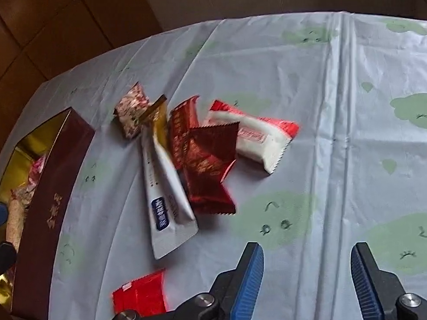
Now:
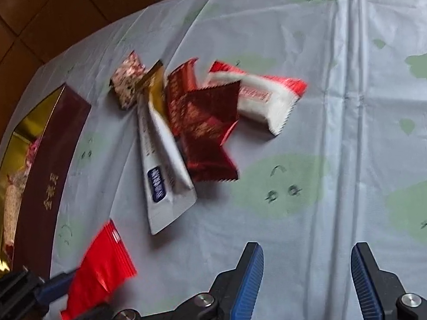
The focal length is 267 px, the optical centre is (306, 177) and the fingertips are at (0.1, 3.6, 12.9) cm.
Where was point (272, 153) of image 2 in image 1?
[266, 191]
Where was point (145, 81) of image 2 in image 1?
[149, 114]
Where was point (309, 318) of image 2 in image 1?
out of view
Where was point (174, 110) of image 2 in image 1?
[177, 145]
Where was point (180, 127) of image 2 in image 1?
[182, 162]
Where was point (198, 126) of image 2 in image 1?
[199, 163]
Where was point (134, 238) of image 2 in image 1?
[137, 263]
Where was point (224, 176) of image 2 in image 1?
[223, 209]
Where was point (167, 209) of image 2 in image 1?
[169, 237]
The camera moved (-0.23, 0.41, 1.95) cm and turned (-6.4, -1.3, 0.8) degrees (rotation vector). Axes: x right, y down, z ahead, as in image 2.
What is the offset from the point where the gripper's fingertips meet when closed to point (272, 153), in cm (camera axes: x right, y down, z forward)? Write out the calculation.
Match in image 1: (266, 191)
Lens distortion: small
Without the rotation = (266, 191) rotated by (6.4, 1.3, -0.8) degrees = (272, 162)
Parallax in y = 162 - 153 = 9 px, too small to triangulate
Depth by eye: about 18.1 cm
Right of the camera = (x - centre x) * depth / focal length = (272 - 306) * 18.1 / 267 = -2.3 cm
Down from the camera = (y - centre y) * depth / focal length = (153 - 177) * 18.1 / 267 = -1.6 cm
From the fingertips = (right, down, depth) - fingertips = (-2.3, -1.6, 18.1) - (0.1, 3.6, 12.9) = (-2.4, -5.2, 5.2) cm
Would closing now pinch that exact spot? no
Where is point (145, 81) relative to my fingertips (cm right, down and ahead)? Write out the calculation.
Match in image 1: (149, 114)
Lens distortion: too large to triangulate
Depth by eye: about 22.0 cm
Right of the camera: about -16.2 cm
Down from the camera: about -9.7 cm
From the fingertips = (right, down, depth) - fingertips = (-16.2, -9.7, 22.0) - (0.1, 3.6, 12.9) = (-16.3, -13.3, 9.1) cm
Would closing now pinch that exact spot? no
